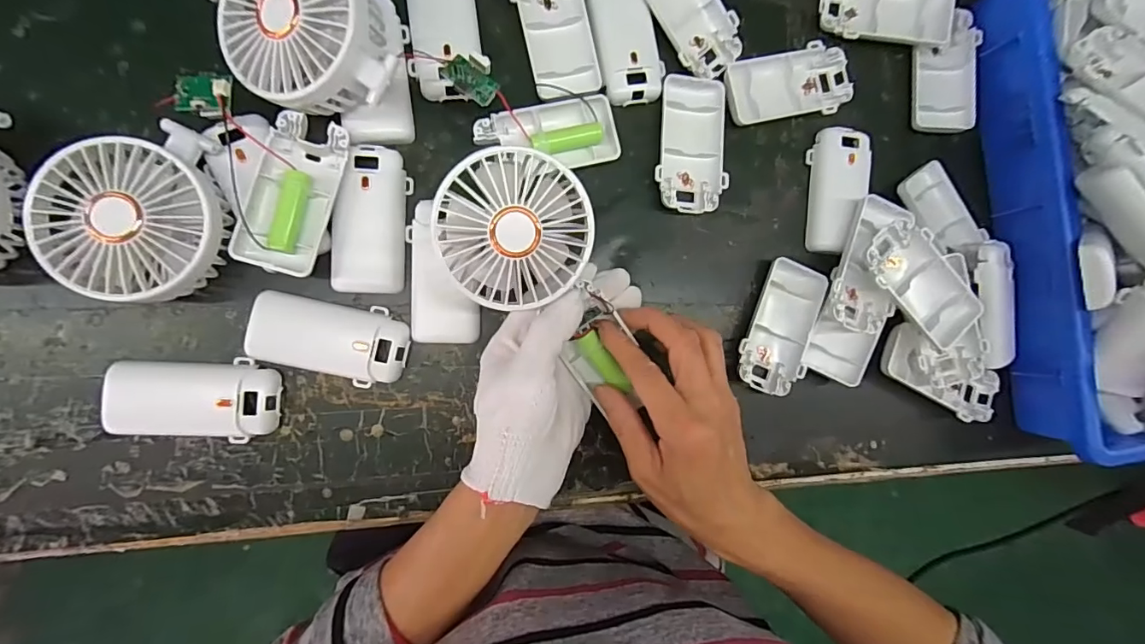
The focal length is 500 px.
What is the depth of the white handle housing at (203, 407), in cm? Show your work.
Endpoints: (100, 396), (281, 405)
Physical span: about 10.9 cm
Span in pixels = sqrt((281 - 100)^2 + (405 - 396)^2) = 181 px
Distance from the camera = focal length * physical span / span in pixels = 500 * 10.9 / 181 = 30.1 cm
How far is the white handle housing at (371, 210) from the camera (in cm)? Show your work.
Endpoints: (377, 145), (364, 293)
Physical span: about 9.4 cm
Span in pixels = sqrt((377 - 364)^2 + (293 - 145)^2) = 149 px
Distance from the camera = focal length * physical span / span in pixels = 500 * 9.4 / 149 = 31.5 cm
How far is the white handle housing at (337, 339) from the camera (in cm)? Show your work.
Endpoints: (249, 316), (408, 356)
Physical span: about 10.3 cm
Span in pixels = sqrt((408 - 249)^2 + (356 - 316)^2) = 164 px
Distance from the camera = focal length * physical span / span in pixels = 500 * 10.3 / 164 = 31.4 cm
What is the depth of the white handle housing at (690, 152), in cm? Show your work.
Endpoints: (691, 76), (690, 213)
Physical span: about 9.8 cm
Span in pixels = sqrt((691 - 690)^2 + (213 - 76)^2) = 137 px
Distance from the camera = focal length * physical span / span in pixels = 500 * 9.8 / 137 = 35.8 cm
